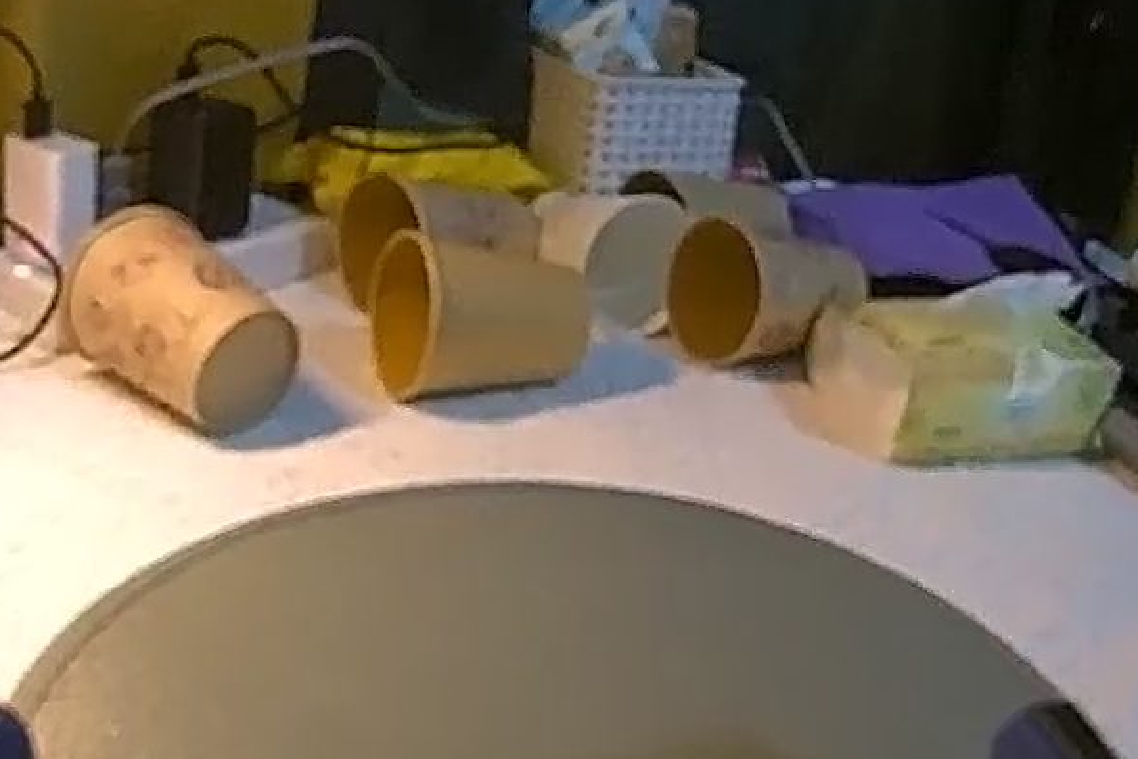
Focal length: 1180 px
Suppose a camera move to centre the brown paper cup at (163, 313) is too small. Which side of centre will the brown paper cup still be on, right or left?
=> left
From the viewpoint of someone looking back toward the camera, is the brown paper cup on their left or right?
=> right
